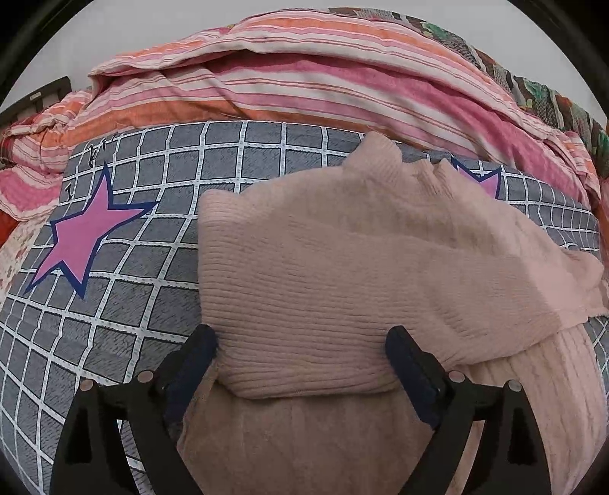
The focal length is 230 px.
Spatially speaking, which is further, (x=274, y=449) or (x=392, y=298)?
(x=392, y=298)

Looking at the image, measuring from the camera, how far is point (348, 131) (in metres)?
0.222

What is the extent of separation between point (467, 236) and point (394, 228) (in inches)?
3.02

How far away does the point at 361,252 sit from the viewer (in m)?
0.151

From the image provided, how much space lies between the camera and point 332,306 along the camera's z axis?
119mm

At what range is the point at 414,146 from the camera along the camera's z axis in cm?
23.3

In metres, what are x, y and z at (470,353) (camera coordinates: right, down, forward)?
(0.098, 0.052, 0.103)

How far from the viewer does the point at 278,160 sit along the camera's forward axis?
0.207 m

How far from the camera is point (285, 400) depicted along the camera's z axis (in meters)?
0.094

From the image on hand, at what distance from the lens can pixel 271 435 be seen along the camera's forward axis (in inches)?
3.22

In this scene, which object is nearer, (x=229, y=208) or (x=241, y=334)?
(x=241, y=334)

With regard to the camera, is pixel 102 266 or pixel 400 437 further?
pixel 102 266

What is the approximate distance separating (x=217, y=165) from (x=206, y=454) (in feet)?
0.750

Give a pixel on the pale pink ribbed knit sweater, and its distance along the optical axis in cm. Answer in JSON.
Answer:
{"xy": [343, 274], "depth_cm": 13.6}

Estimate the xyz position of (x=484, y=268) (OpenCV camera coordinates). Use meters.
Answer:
(0.152, 0.003, 0.150)

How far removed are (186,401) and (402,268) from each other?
14.1 cm

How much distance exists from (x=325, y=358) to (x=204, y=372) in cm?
5.5

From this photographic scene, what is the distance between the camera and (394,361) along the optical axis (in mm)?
93
